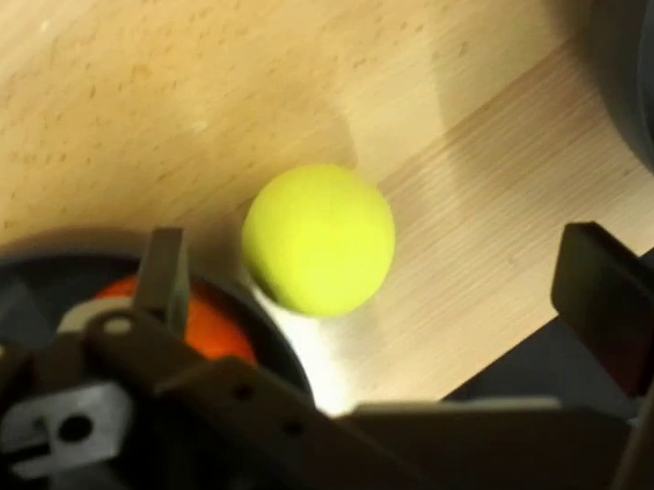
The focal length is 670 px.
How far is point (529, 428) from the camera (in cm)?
9.0
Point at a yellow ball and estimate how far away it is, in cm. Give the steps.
Pixel: (318, 227)
Edges: (266, 186), (373, 293)
Size in the image = √((373 - 266)² + (293 - 186)²) = 151 px
Actual size ≈ 5.7 cm
Depth = focal length × actual size / size in the image = 670 × 5.7 / 151 = 25.3 cm
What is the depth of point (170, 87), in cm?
25.9
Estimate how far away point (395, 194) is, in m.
0.297
